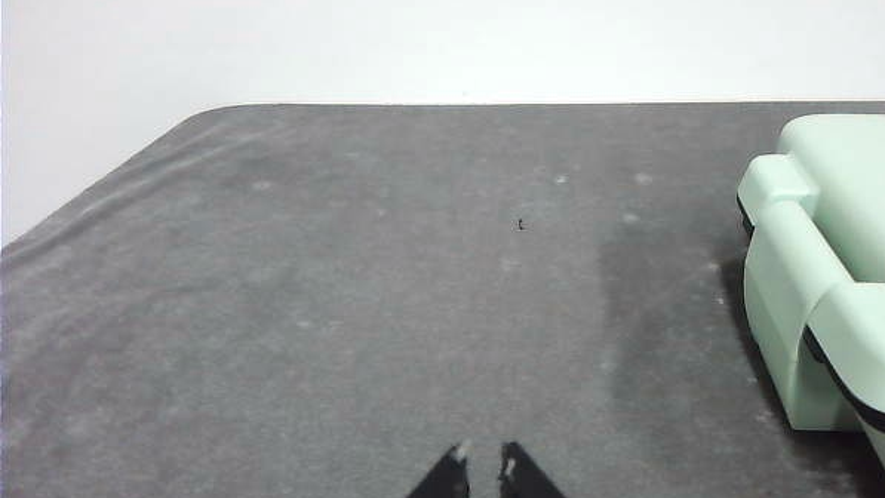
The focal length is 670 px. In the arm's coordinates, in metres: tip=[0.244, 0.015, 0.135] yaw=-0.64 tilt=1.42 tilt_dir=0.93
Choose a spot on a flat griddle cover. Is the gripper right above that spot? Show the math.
Flat griddle cover: pixel (875, 267)
Where the gripper would land: below the image
Error right in the image: about 0.141 m
Error up in the image: about 0.131 m
Image right, in the arm's axes = (cos(yaw), sin(yaw)) = (cos(-0.64), sin(-0.64)) = (0.802, -0.597)
Image up, in the arm's axes = (-sin(yaw), cos(yaw)) = (0.597, 0.802)
Move = error right * image right + error up * image up = 0.141 * (0.802, -0.597) + 0.131 * (0.597, 0.802) = (0.191, 0.021) m
New position = tip + move = (0.244, 0.015) + (0.191, 0.021) = (0.435, 0.036) m
Distance to move = sqrt(0.191^2 + 0.021^2) = 0.192 m
Lined up (within 0.02 m)? 0.192 >= 0.02, so no
